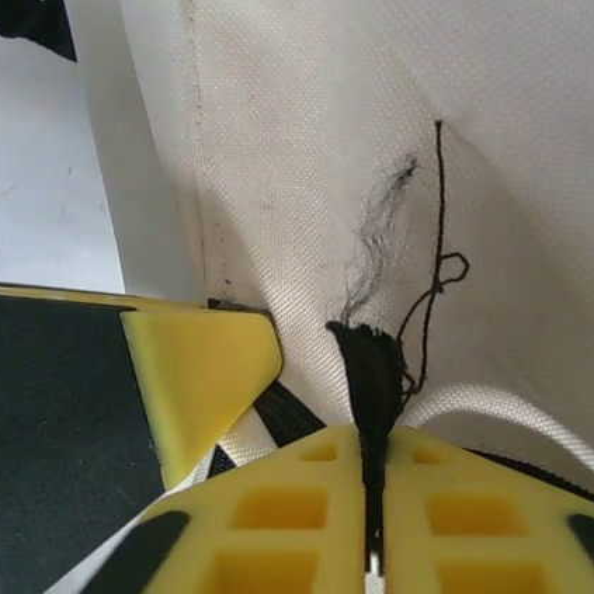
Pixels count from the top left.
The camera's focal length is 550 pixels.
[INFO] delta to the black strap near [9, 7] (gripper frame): 0.147 m to the left; 0.063 m up; 0.169 m forward
